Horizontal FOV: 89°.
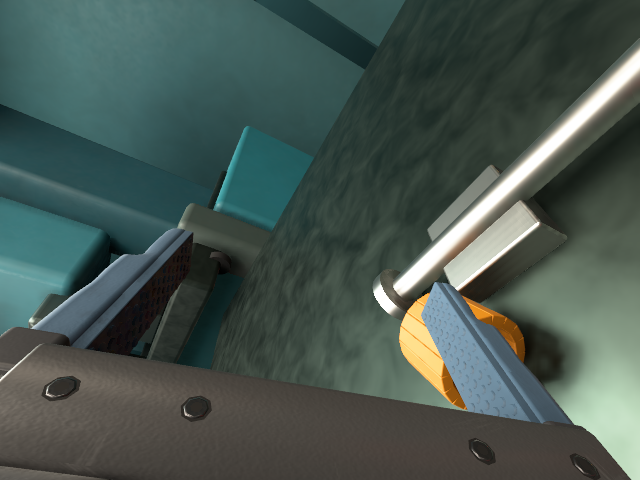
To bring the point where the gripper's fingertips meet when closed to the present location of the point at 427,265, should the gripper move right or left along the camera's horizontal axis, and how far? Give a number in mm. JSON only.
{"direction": "right", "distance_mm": 93}

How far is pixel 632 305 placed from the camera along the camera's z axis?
6.96 inches

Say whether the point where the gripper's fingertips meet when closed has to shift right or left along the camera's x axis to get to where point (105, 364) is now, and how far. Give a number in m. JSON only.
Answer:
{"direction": "left", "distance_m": 0.035}

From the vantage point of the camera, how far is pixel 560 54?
28.1cm

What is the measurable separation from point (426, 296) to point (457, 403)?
0.233 feet

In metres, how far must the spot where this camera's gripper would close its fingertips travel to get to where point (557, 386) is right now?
0.166

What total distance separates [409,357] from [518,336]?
7.1 cm

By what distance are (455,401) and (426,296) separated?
2.75 inches

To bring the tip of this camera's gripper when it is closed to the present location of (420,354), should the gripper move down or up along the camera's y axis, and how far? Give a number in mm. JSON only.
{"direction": "down", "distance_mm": 59}

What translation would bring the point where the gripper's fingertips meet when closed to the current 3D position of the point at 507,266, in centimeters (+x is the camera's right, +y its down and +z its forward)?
(13.6, 0.2, 8.2)

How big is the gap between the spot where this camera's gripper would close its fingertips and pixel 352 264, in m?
0.345

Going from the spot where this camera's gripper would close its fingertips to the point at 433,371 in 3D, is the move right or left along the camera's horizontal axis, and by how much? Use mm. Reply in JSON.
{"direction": "right", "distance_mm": 74}

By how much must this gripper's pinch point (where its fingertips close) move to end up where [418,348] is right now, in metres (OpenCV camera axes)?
(0.069, 0.056, 0.068)

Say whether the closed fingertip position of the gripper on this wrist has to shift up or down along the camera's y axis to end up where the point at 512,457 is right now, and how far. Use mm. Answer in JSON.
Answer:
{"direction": "down", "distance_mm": 22}

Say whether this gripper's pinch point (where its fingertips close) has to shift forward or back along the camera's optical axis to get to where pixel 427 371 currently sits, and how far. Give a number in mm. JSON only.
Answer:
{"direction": "forward", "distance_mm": 62}

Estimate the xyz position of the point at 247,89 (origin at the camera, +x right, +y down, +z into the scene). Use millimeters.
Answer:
(-720, -1495, 3260)

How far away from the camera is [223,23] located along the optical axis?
2.893m

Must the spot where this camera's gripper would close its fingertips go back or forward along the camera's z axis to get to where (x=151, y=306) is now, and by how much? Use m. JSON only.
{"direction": "back", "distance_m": 0.042}

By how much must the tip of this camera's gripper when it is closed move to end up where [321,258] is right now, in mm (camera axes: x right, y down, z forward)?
(5, 18, 465)

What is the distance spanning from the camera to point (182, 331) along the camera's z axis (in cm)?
133.7
